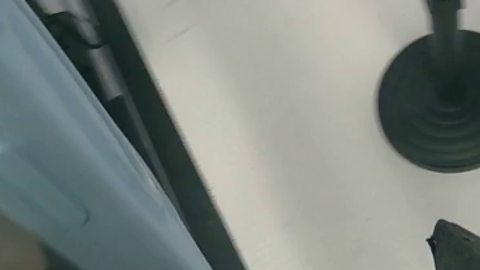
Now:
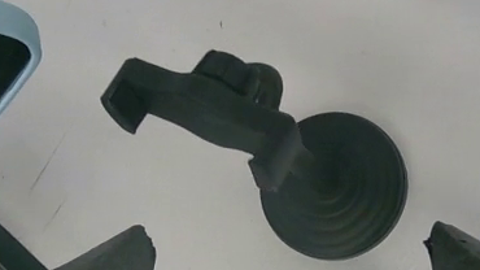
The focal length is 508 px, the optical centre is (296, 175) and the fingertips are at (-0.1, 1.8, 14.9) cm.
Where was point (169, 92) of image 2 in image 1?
out of view
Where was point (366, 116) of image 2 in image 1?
out of view
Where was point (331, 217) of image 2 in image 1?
[438, 124]
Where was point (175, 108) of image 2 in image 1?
out of view
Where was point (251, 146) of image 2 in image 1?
out of view
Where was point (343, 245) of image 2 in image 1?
[437, 154]
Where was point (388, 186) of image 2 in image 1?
out of view
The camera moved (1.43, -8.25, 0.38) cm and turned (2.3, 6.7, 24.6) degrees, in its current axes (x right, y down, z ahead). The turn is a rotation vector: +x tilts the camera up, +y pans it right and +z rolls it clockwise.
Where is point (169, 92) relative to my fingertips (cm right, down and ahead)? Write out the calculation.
Match in image 1: out of view, so can't triangulate
Estimated depth ≈ 18.9 cm
Right of the camera = (x − centre x) × depth ÷ focal length = (169 − 296) × 18.9 ÷ 508 = -4.7 cm
Down from the camera = (y − centre y) × depth ÷ focal length = (92 − 175) × 18.9 ÷ 508 = -3.1 cm
From the fingertips = (right, down, depth) − fingertips = (-4.7, -3.1, 18.9) − (-0.1, 1.8, 14.9) = (-4.6, -4.9, 4.0) cm
Is that point where the fingertips would close? no
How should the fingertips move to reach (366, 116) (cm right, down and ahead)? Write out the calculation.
Match in image 1: out of view, so can't triangulate
Estimated depth ≈ 39.2 cm
Right of the camera = (x − centre x) × depth ÷ focal length = (366 − 296) × 39.2 ÷ 508 = 5.4 cm
Down from the camera = (y − centre y) × depth ÷ focal length = (116 − 175) × 39.2 ÷ 508 = -4.6 cm
From the fingertips = (right, down, depth) − fingertips = (5.4, -4.6, 39.2) − (-0.1, 1.8, 14.9) = (5.5, -6.4, 24.3) cm
Is that point where the fingertips would close? no
